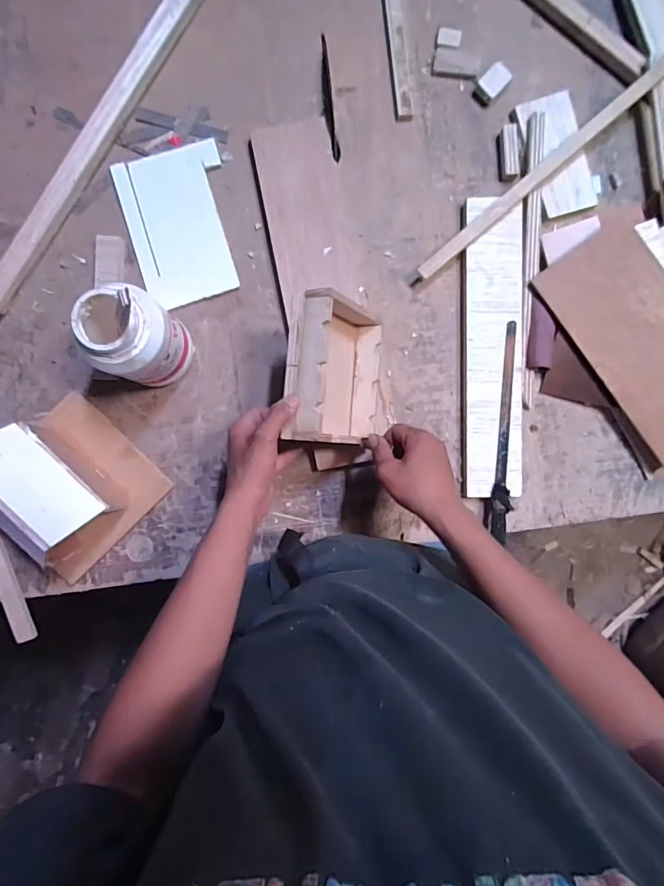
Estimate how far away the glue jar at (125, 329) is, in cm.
52.5
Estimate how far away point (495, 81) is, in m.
0.59
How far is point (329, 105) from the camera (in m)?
0.60
